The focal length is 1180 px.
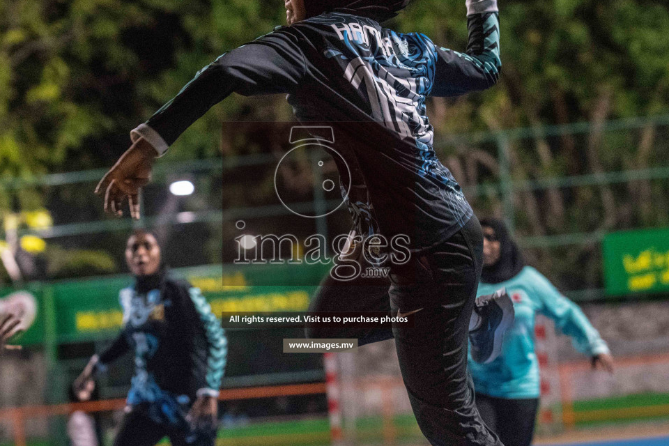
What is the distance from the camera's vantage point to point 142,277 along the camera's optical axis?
23.8ft

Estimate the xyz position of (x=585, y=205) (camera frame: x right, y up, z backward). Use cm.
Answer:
(434, 31, -2043)

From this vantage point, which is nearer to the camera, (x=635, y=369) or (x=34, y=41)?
(x=635, y=369)

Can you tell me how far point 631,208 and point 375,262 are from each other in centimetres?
1746

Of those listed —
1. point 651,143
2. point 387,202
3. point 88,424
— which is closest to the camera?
point 387,202

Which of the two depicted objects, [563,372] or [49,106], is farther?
[49,106]

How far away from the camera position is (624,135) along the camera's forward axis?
21.2m

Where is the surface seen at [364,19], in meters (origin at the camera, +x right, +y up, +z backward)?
(0.09, 0.62, -3.59)

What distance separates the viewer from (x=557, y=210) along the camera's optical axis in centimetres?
2042

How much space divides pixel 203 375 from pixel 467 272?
149 inches

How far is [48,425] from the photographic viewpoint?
1747cm

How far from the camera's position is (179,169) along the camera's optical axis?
20.2m

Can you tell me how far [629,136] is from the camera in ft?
69.3

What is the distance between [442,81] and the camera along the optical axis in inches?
151

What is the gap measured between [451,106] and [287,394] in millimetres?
8348

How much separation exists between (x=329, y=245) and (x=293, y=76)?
944mm

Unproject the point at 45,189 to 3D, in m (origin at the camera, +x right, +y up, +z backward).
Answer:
(-5.01, 0.57, -20.41)

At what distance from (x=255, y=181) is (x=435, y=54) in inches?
655

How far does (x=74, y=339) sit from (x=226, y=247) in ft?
47.3

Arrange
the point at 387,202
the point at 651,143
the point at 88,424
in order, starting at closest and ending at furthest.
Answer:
the point at 387,202, the point at 88,424, the point at 651,143

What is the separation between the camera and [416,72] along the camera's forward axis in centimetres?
366

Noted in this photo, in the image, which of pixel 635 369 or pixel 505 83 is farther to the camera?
pixel 505 83

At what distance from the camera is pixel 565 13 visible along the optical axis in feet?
71.2
